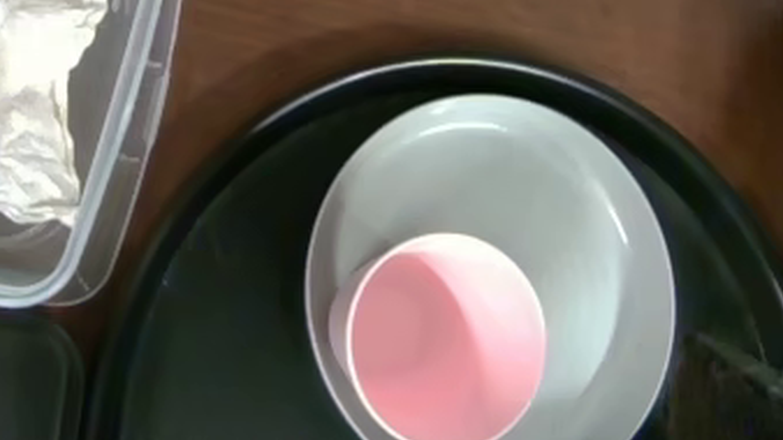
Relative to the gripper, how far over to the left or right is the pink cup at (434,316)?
right 5.9 centimeters

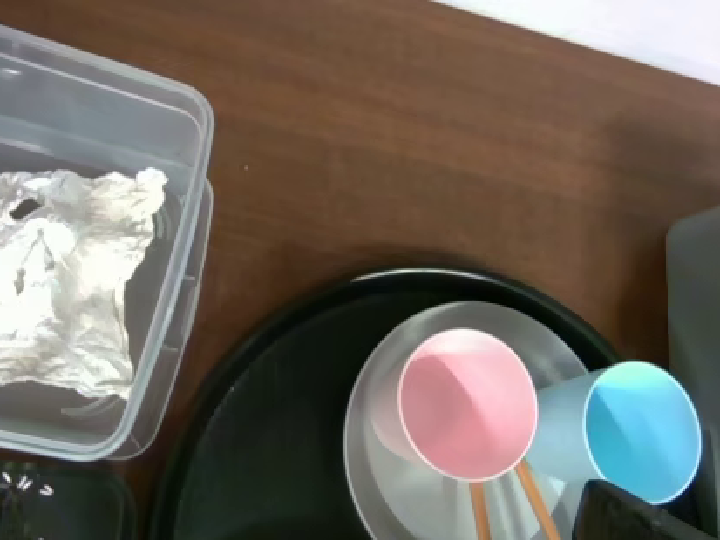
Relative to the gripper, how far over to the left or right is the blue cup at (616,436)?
right 18.6 centimeters

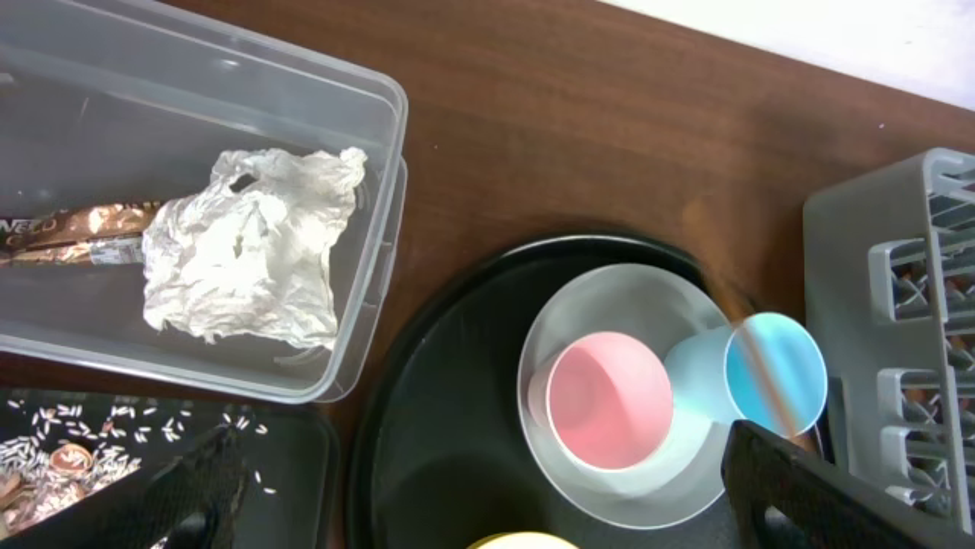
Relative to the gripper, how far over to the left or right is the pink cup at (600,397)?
right 6.7 centimeters

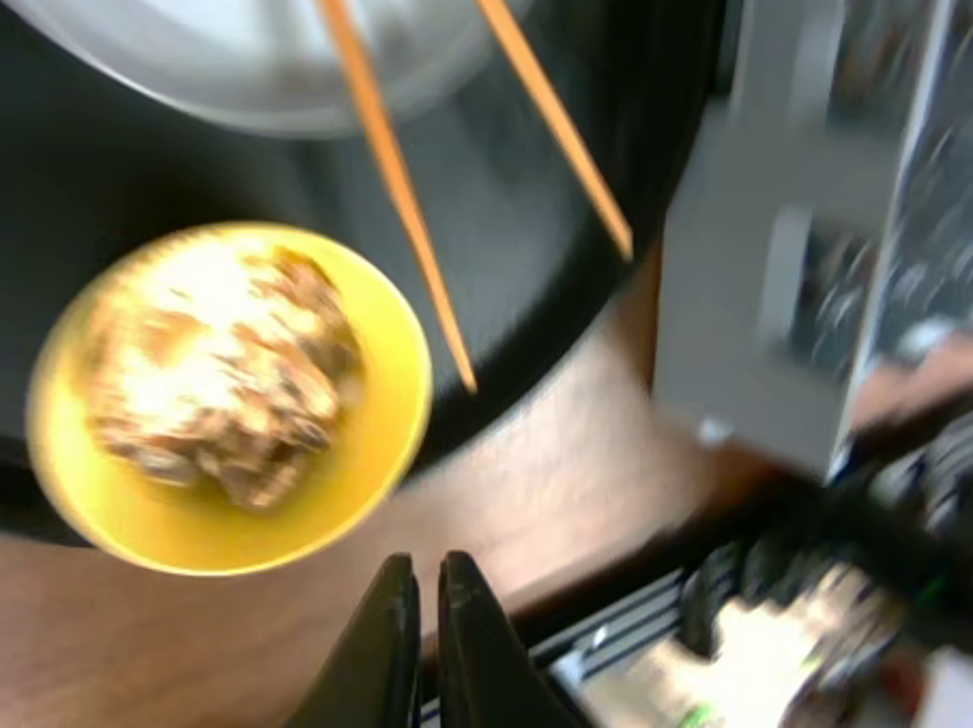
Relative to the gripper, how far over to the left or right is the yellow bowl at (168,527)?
left 8.8 centimeters

